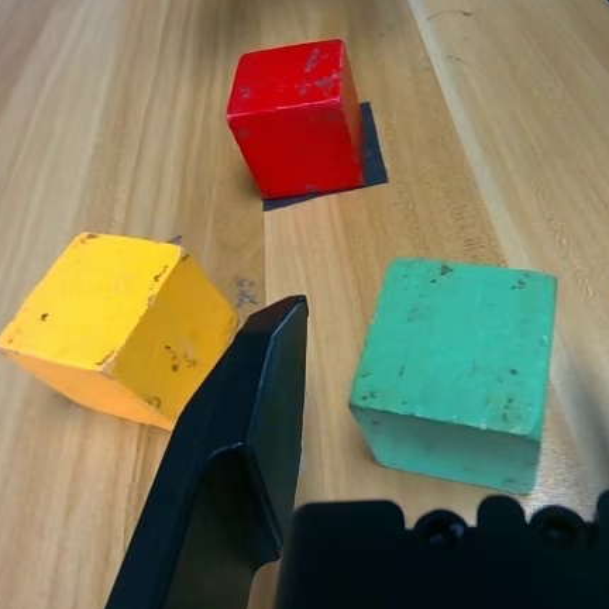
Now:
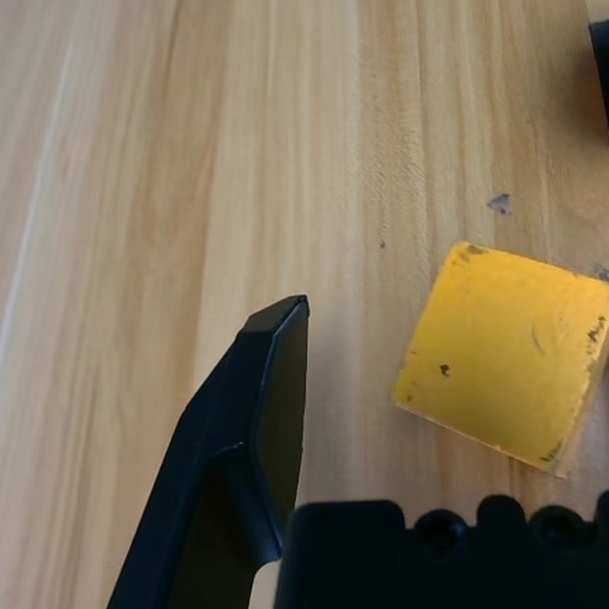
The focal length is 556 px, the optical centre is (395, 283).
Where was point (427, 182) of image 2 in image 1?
[123, 233]
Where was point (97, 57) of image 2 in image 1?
out of view
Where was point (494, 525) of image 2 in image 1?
on the gripper
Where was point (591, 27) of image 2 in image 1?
hidden
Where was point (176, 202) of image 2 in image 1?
out of view
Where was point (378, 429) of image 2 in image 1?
[32, 423]
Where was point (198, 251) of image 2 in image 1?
out of view
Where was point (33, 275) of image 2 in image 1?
out of view
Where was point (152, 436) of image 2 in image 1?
out of view
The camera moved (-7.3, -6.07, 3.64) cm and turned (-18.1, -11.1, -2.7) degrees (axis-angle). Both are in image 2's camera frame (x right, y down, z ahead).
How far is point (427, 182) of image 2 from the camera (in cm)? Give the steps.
Match in image 1: (123, 233)
Lens distortion: small
With the camera's turn undone = (123, 233) rotated by (18.1, 11.1, 2.7) degrees = (237, 44)
Disparity in x = 237 - 427 = -190 px
Pixels from centre = 237 - 395 = -158 px
Depth = (focal length * move right - pixels from centre * move ahead) / disparity = (556 * (-7.3) - (-158) * 3.64) / (-190) = (-4058.8 - (-575.12)) / (-190) = -3483.68 / (-190) = 18.3 cm
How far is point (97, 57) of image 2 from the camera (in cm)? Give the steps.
Match in image 1: out of view, so can't triangulate
Estimated depth ≈ 25.5 cm
